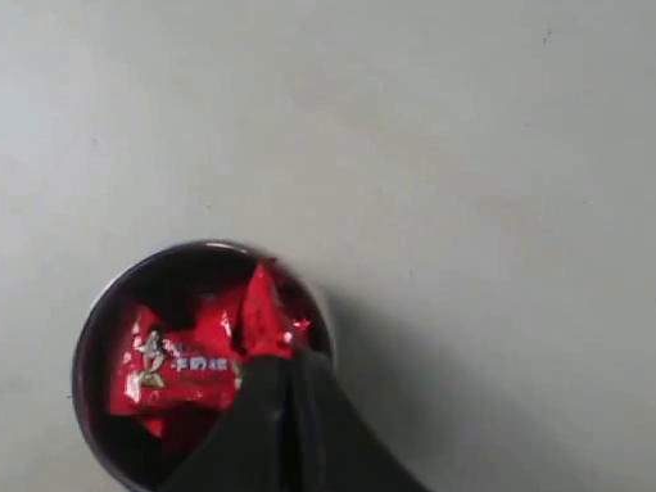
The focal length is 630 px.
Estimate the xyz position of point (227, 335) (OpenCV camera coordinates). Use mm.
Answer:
(-26, 23, 163)

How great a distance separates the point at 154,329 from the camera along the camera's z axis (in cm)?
16.3

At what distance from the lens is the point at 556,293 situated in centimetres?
24.0

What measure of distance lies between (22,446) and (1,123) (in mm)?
124

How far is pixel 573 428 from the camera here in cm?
23.4

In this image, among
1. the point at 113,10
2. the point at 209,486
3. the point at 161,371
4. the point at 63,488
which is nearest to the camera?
the point at 209,486

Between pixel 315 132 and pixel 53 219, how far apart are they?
0.11 meters

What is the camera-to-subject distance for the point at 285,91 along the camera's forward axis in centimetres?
24.7

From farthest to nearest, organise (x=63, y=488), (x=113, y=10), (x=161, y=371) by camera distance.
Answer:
(x=113, y=10), (x=63, y=488), (x=161, y=371)

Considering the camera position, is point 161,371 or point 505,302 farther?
point 505,302

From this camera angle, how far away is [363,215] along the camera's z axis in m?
0.24

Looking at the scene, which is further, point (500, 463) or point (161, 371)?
point (500, 463)

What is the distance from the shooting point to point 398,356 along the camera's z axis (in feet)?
0.78

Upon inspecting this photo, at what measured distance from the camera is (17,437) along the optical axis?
232 mm

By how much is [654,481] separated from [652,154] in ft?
0.39

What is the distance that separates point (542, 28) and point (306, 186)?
0.11 metres

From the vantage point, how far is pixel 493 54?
250 mm

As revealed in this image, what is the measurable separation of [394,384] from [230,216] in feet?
0.29

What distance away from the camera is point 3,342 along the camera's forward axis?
235mm

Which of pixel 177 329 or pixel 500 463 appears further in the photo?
pixel 500 463

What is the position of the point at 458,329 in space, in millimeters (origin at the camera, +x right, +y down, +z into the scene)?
(48, 31, 238)

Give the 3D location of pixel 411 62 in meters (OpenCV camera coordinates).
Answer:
(0.033, -0.072, 0.249)

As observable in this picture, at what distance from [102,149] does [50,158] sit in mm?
20
